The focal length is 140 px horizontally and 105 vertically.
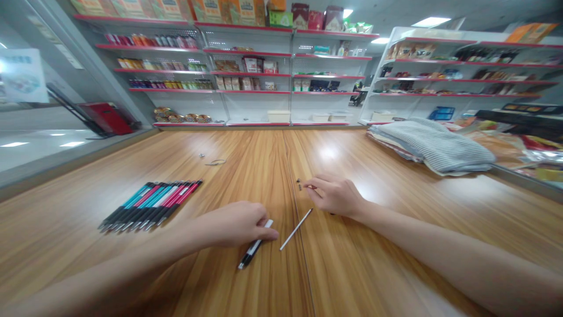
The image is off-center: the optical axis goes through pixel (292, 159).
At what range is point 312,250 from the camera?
21.1 cm

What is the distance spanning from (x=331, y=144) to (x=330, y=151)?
0.08 m

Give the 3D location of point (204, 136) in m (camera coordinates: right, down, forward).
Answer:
(-0.409, -0.143, 0.636)

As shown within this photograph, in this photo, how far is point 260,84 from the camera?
7.202ft

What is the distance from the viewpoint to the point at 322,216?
0.873ft

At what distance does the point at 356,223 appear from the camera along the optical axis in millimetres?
254

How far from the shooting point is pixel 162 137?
613 mm

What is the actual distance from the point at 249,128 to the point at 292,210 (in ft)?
2.08

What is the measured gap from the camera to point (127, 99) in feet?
6.98

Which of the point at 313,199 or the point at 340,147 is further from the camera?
the point at 340,147

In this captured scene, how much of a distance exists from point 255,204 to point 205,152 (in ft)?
1.26

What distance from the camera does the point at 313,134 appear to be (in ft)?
2.23

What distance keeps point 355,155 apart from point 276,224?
396 millimetres

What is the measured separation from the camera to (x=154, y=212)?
0.26m

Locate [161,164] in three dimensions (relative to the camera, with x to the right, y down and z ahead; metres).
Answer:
(-0.394, 0.021, 0.411)

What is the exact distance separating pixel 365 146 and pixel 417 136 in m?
0.16

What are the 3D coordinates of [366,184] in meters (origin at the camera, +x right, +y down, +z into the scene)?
(0.191, 0.086, 0.351)

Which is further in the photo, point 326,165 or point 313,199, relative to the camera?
point 326,165

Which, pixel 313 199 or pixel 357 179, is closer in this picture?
pixel 313 199

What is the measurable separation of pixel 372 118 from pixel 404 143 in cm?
302.9

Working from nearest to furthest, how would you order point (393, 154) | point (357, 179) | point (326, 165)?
point (357, 179) < point (326, 165) < point (393, 154)

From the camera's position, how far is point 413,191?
33.1 cm

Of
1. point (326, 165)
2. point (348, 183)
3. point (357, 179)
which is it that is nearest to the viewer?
point (348, 183)
